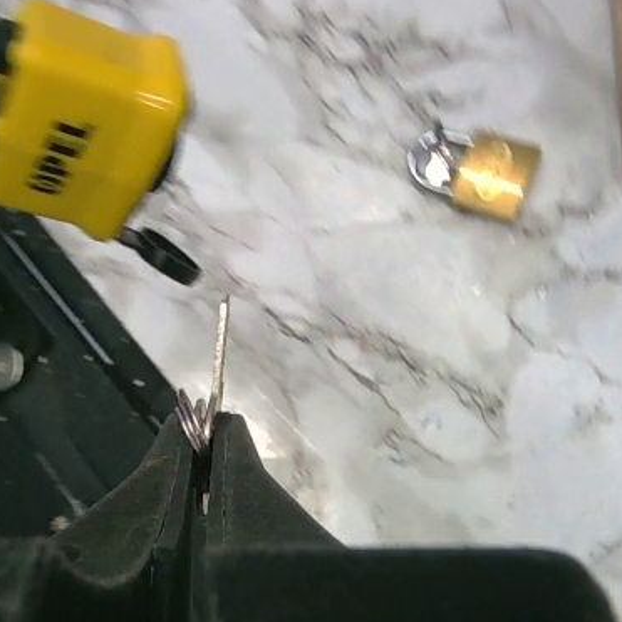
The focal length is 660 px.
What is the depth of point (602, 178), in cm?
29.9
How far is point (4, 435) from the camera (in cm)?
39.1
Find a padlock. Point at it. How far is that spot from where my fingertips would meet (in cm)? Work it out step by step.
Where the fingertips would meet: at (210, 432), depth ≈ 14.9 cm
Padlock: at (485, 170), depth ≈ 30.4 cm
Ahead = object depth − fingertip depth = 30.4 − 14.9 = 15.5 cm
Right of the fingertips ≈ 12.1 cm
Down from the fingertips ≈ -10.1 cm
Straight-line distance = √(ahead² + right² + down²) = √(15.5² + 12.1² + (-10.1)²) = 22.1 cm
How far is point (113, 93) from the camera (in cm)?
13.1
